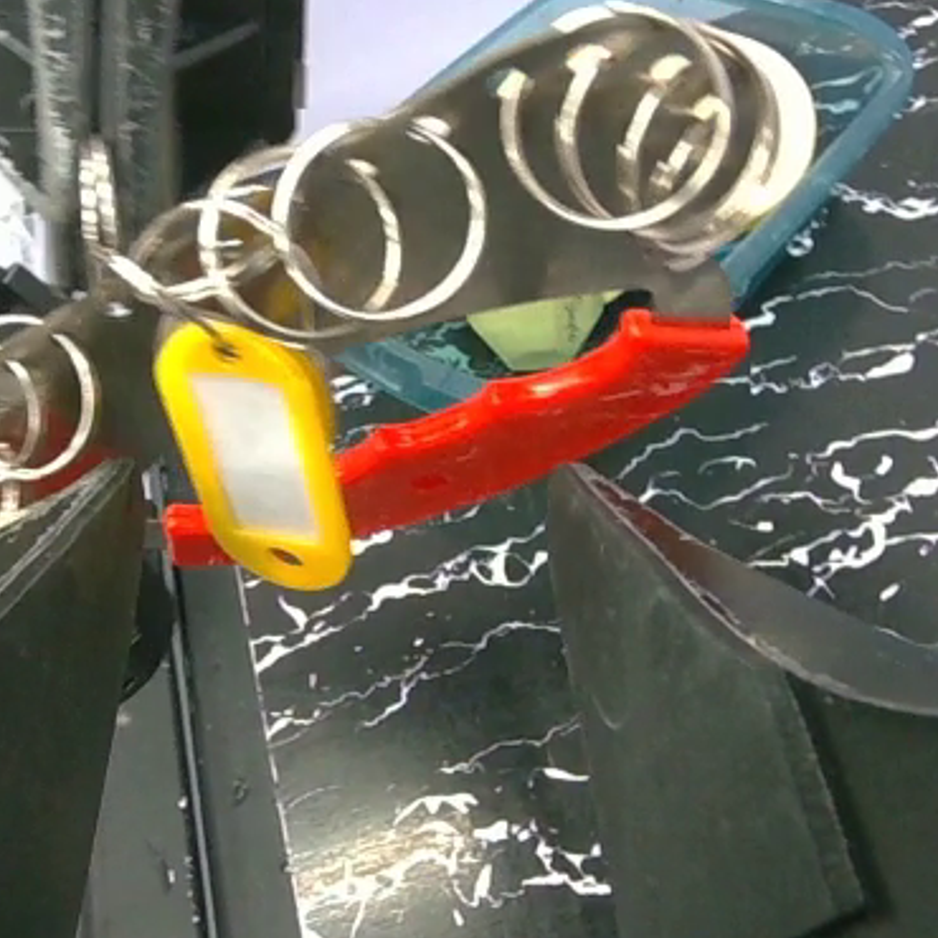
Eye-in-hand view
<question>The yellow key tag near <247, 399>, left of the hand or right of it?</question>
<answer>left</answer>
